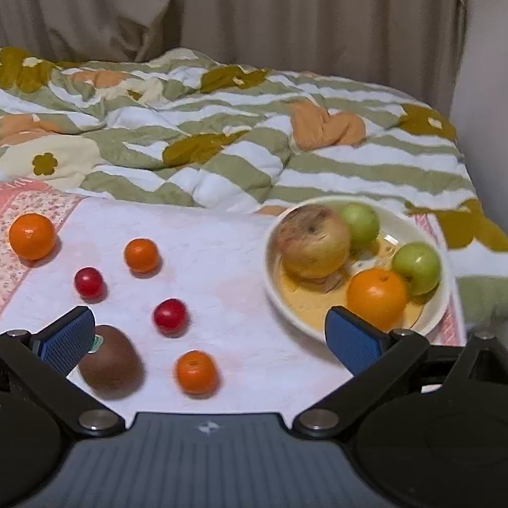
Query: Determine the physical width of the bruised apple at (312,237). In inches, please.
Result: 2.8 inches.
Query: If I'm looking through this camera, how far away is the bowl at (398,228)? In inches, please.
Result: 15.6 inches.
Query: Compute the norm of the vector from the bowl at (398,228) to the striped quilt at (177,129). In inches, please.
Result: 27.2 inches.
